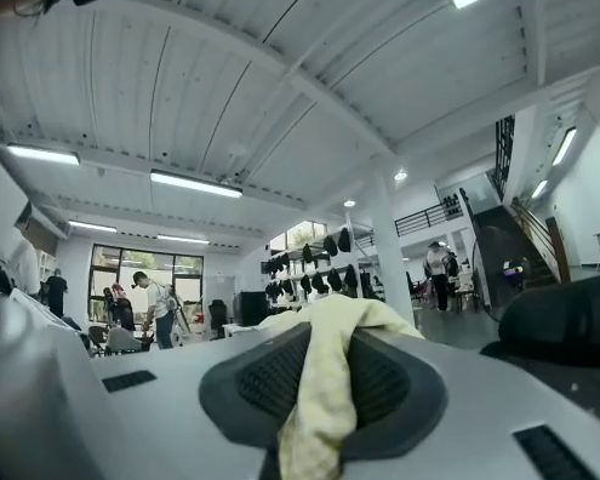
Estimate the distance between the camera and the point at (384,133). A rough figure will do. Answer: ~185 centimetres
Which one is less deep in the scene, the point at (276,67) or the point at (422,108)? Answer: the point at (276,67)
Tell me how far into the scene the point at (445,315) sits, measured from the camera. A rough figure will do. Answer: ~267 centimetres
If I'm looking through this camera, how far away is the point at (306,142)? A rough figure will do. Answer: ~202 centimetres
